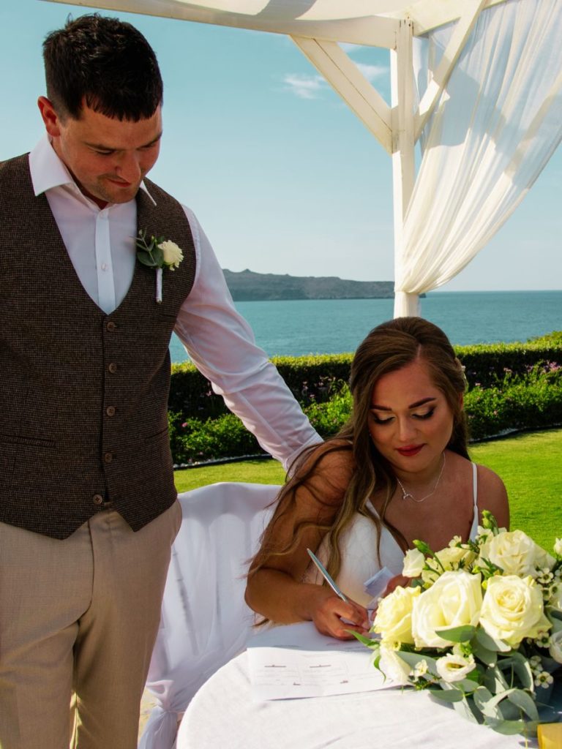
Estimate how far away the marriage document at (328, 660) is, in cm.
150.8
